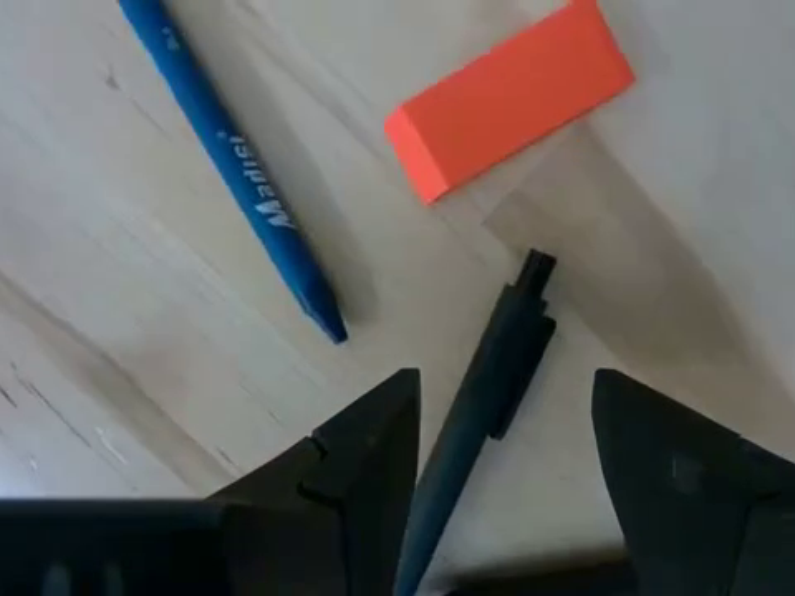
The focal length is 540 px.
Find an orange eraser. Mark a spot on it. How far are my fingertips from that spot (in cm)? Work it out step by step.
Where the fingertips would meet: pixel (517, 397), depth ≈ 11.0 cm
Orange eraser: pixel (557, 68), depth ≈ 11.0 cm
Ahead = object depth - fingertip depth = 11.0 - 11.0 = 0.0 cm
Right of the fingertips ≈ 0.8 cm
Down from the fingertips ≈ -6.7 cm
Total distance = √(ahead² + right² + down²) = √(0.0² + 0.8² + (-6.7)²) = 6.7 cm
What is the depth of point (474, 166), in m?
0.113
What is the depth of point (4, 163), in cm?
12.3
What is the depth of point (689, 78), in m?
0.112
